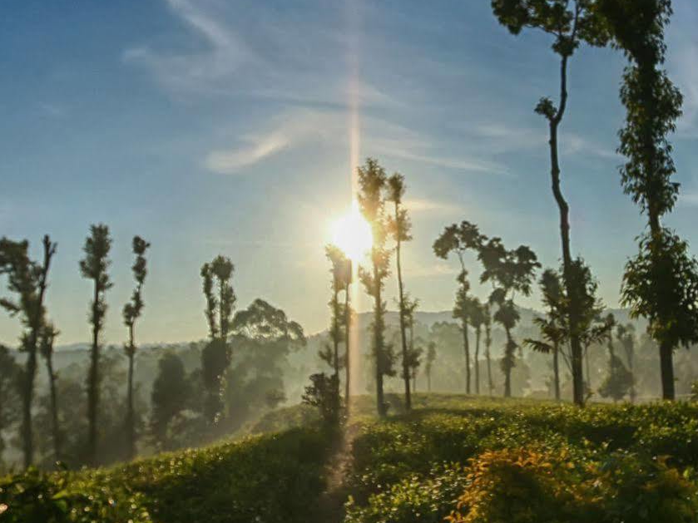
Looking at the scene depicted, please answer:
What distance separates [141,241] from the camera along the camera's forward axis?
48.9 m

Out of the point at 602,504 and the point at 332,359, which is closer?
the point at 602,504

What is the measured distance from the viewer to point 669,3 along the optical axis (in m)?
18.9

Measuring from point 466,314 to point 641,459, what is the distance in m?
66.7

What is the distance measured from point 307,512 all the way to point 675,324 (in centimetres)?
1150

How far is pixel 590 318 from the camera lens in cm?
2306

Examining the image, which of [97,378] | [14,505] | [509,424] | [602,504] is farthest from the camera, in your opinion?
[97,378]

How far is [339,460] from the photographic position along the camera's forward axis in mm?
17248

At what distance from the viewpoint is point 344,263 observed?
4607 cm

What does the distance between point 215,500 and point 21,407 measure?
86288 millimetres

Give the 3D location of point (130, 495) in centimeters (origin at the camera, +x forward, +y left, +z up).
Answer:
(500, 140, -159)

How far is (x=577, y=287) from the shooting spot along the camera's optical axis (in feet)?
81.8

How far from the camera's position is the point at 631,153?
19187mm

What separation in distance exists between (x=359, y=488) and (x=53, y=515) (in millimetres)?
9851

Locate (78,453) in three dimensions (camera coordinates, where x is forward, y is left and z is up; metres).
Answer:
(61.07, 21.15, -15.65)

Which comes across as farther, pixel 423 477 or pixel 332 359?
pixel 332 359

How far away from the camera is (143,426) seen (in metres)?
74.7

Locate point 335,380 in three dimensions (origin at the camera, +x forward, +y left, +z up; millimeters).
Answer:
(21615, 119, -3760)

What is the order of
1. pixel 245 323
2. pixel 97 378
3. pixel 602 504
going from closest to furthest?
pixel 602 504 < pixel 97 378 < pixel 245 323

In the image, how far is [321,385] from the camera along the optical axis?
2208cm

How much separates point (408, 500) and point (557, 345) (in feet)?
55.4

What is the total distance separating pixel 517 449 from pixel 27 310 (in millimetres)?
41212

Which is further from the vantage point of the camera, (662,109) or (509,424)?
(662,109)
